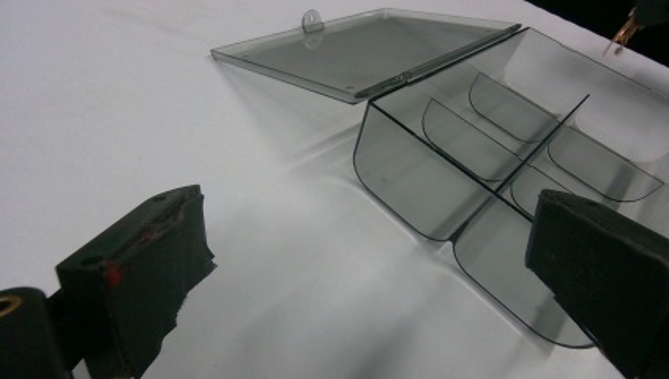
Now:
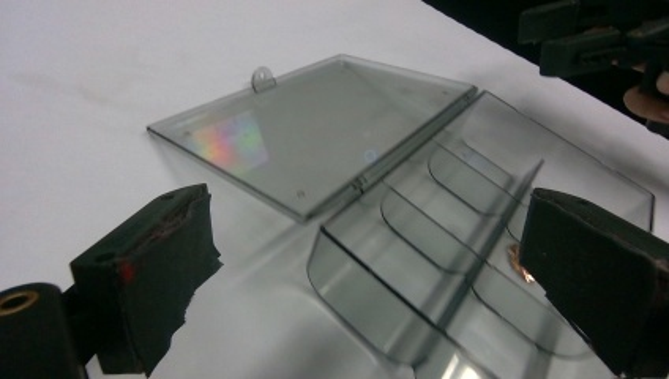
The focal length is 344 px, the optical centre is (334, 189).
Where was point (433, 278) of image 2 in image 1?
[472, 186]
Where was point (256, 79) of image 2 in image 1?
[306, 21]
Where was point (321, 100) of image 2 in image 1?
[366, 42]
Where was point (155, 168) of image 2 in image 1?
[217, 81]
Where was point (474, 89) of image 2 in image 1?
[517, 25]
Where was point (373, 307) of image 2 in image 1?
[415, 179]
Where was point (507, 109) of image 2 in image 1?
[553, 43]
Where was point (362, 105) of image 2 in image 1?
[405, 48]
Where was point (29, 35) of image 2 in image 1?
out of view
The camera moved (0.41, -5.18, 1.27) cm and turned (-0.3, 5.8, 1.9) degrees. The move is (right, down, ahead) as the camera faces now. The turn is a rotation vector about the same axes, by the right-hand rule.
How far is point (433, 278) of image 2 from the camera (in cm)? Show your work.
Match in image 1: (472, 186)
Lens distortion: small
With the camera's turn undone = (472, 186) rotated by (0.3, -5.8, -1.9) degrees = (433, 180)
Shift in y = 180 − 278 = -98 px
Pixels from centre = 180 − 189 = -9 px
Depth = (focal length × move down − pixels from centre × move ahead) / shift = (344 × (-5.18) − (-9) × 1.27) / (-98) = (-1781.92 − (-11.43)) / (-98) = -1770.49 / (-98) = 18.1 cm
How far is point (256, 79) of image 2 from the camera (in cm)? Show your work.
Match in image 1: (306, 21)
Lens distortion: small
With the camera's turn undone = (306, 21) rotated by (0.3, -5.8, -1.9) degrees = (265, 18)
Shift in y = 18 − 79 = -61 px
Pixels from centre = 18 − 189 = -171 px
Depth = (focal length × move down − pixels from centre × move ahead) / shift = (344 × (-5.18) − (-171) × 1.27) / (-61) = (-1781.92 − (-217.17)) / (-61) = -1564.75 / (-61) = 25.7 cm
